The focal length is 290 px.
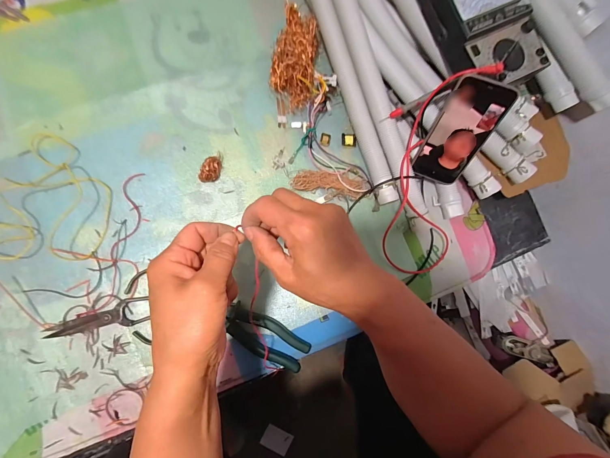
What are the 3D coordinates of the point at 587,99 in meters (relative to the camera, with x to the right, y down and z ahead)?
(0.413, -0.188, 0.423)

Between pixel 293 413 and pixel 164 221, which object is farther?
pixel 293 413

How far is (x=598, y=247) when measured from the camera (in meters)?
0.53

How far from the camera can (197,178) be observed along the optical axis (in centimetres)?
45.4

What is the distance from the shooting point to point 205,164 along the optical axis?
444 millimetres

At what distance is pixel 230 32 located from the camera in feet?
1.60

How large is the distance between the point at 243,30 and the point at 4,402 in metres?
0.66

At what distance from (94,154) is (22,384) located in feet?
1.12

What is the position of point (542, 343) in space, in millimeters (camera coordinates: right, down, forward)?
(566, 271, 689)

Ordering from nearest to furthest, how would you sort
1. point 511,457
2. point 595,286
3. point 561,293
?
point 511,457
point 595,286
point 561,293

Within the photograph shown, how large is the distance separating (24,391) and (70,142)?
0.36 meters

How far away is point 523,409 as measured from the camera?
0.830ft

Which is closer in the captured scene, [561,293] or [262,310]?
[262,310]

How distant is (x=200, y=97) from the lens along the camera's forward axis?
0.47 meters

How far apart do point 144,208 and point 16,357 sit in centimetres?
26.8

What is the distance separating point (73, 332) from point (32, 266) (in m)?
0.12

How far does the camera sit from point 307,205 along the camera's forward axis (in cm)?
23.7

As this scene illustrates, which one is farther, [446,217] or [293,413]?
[293,413]

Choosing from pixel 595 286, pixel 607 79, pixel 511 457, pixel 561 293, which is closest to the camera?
pixel 511 457

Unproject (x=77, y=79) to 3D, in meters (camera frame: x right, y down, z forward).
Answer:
(-0.356, -0.233, 0.452)

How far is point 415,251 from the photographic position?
485 mm

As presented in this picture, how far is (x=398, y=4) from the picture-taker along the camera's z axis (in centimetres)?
43.4

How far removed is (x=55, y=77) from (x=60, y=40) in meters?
0.07
